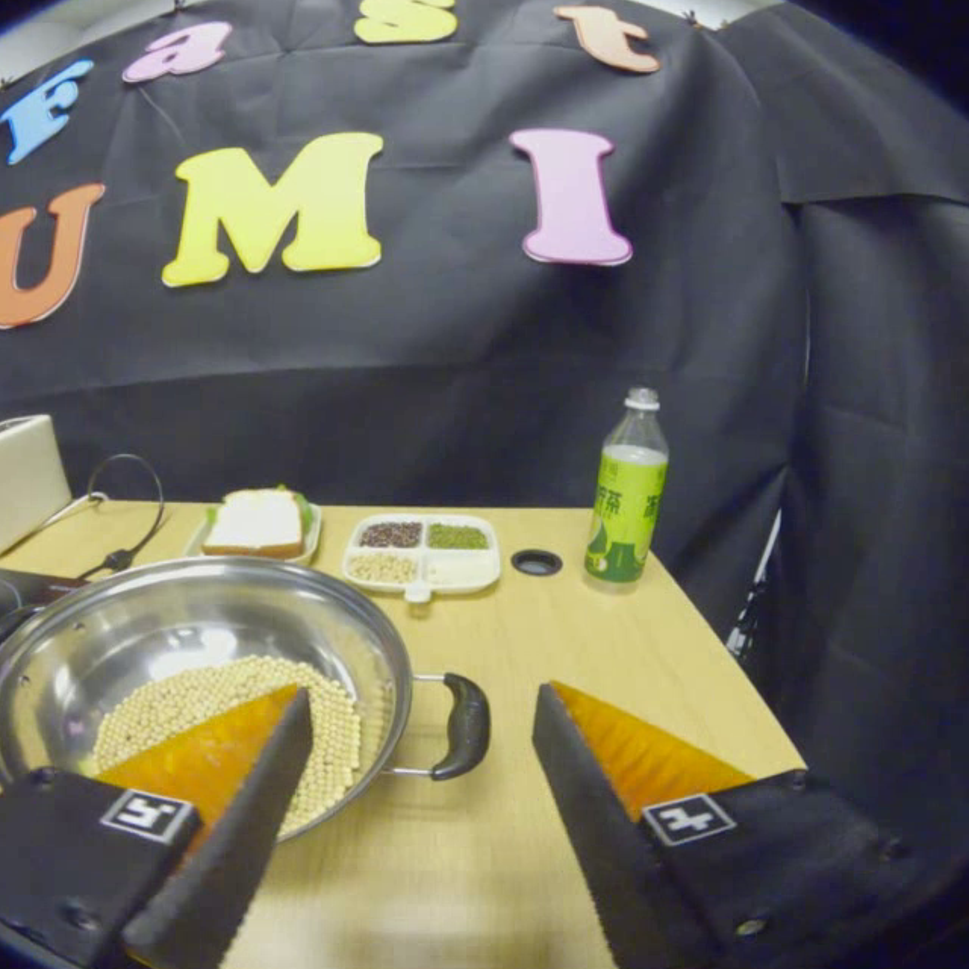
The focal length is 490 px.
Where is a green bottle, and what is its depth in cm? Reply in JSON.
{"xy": [630, 485], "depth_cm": 38.4}
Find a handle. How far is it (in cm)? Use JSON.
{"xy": [461, 757], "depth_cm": 19.7}
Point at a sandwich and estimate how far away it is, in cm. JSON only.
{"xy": [259, 520], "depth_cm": 52.4}
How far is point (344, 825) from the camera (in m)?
0.213
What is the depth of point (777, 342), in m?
0.613
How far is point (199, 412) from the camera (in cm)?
70.6
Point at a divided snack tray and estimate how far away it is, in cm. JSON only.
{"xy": [448, 568], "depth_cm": 46.5}
